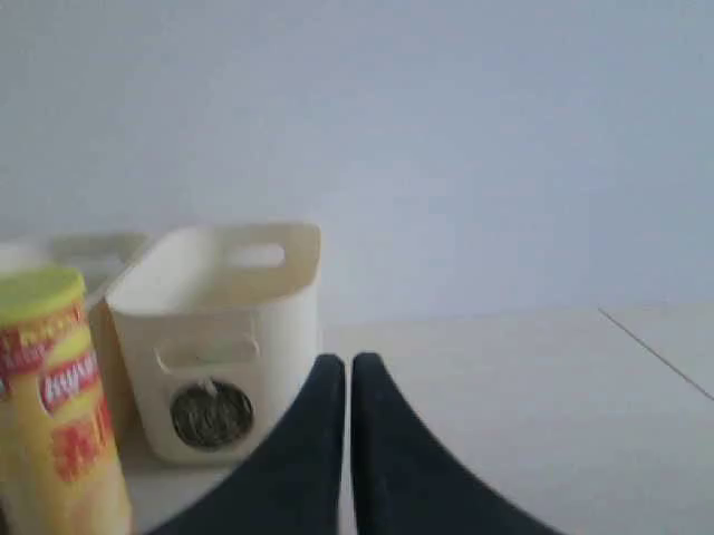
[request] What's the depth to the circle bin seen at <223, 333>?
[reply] 17.0 in
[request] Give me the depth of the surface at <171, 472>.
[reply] 18.7 in
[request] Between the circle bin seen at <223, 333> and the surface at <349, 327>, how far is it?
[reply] 12.0 in
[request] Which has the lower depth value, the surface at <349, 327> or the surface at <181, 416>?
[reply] the surface at <181, 416>
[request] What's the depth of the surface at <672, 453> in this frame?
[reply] 17.6 in
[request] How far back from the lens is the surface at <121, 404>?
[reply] 19.9 in
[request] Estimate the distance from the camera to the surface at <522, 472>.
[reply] 17.3 in
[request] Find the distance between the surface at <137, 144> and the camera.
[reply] 24.9 in
